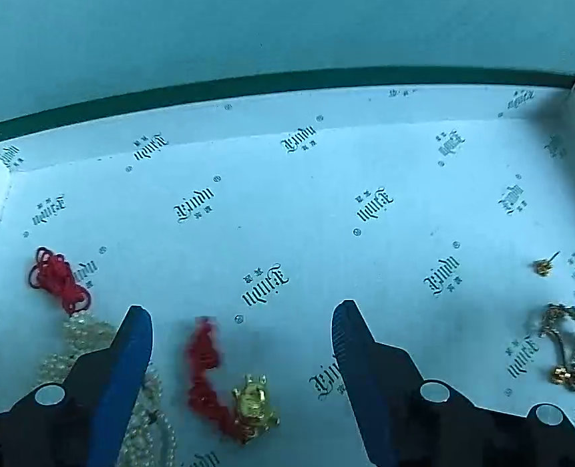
Compute the depth of the surface at column 539, row 280 in camera coordinates.
(1) 259 mm (2) 158 mm
(2) 158 mm
Report the depth value at the surface at column 492, row 112.
(1) 101 mm (2) 393 mm (3) 200 mm
(3) 200 mm
How much is the distance from the surface at column 492, row 203 to the surface at column 539, row 280?
(1) 13 mm (2) 78 mm (3) 24 mm (4) 43 mm
(4) 43 mm
ok so the surface at column 95, row 19 and the surface at column 308, row 33, which one is further away from the camera in this shot
(1) the surface at column 308, row 33 (2) the surface at column 95, row 19
(1) the surface at column 308, row 33
What's the straight distance from the surface at column 95, row 19 over to the surface at column 374, row 71?
(1) 81 mm (2) 244 mm (3) 46 mm (4) 140 mm
(4) 140 mm
